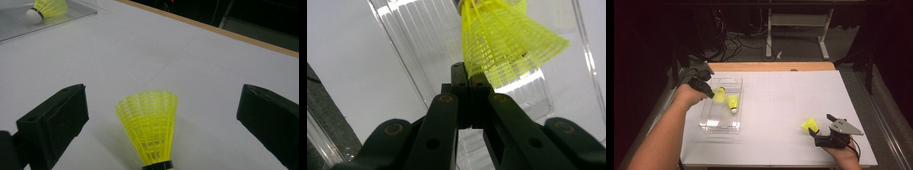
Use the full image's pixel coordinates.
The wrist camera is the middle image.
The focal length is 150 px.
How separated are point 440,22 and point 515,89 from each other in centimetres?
13.6

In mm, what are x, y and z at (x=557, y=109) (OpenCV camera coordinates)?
(154, 37, 233)

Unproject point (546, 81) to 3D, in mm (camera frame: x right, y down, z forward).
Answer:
(131, -5, 222)

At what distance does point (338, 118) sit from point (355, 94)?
2.890ft

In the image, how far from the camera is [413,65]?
0.636 feet

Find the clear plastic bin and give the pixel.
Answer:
(413, 46)

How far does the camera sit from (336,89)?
190mm

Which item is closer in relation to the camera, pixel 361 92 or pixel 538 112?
pixel 361 92

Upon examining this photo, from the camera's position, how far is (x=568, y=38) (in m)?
0.215

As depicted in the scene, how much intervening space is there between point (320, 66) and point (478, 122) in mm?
201

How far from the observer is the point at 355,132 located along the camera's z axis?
7.93 inches

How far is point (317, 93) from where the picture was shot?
0.823 m

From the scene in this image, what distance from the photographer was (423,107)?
20.6 centimetres

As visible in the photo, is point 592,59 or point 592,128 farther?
point 592,128

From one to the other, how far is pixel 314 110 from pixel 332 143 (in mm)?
215

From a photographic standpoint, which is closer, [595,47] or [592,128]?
[595,47]

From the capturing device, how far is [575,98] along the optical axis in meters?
0.234

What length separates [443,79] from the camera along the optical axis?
0.202m
